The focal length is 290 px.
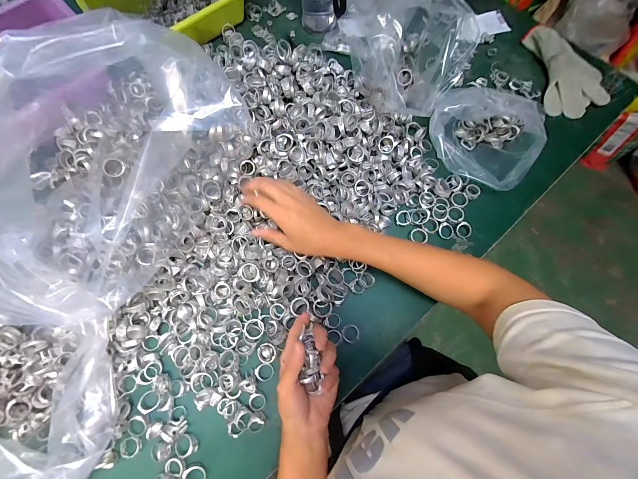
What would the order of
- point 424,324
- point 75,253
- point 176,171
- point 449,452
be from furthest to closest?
point 424,324
point 176,171
point 75,253
point 449,452

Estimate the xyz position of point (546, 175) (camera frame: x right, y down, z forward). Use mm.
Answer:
(396, -111, 499)

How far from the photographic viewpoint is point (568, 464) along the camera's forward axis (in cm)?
17.2

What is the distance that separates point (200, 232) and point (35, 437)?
0.327 m

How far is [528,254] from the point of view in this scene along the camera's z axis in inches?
51.73

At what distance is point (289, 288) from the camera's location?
1.342 ft

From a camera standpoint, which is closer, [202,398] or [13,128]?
[202,398]

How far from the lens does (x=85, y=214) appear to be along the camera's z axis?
343 millimetres

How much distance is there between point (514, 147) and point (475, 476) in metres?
0.461

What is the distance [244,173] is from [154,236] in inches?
5.87

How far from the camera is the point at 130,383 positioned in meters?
0.387

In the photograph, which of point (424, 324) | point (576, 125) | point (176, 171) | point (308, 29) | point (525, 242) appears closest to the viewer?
point (176, 171)

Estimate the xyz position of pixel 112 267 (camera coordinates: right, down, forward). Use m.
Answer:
(-0.250, 0.034, 0.347)

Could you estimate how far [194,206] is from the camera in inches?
16.15

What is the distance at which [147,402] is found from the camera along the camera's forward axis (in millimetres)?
385

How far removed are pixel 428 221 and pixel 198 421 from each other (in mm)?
435

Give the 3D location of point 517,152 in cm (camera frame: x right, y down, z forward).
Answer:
(31.7, -13.8, 45.8)

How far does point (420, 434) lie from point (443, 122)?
413mm

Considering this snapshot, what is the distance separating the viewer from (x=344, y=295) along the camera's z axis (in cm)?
41.0

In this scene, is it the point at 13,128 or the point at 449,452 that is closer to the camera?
the point at 449,452

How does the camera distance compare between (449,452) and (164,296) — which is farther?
(164,296)

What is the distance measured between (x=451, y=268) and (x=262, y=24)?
59.6cm

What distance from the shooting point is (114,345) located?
14.84 inches
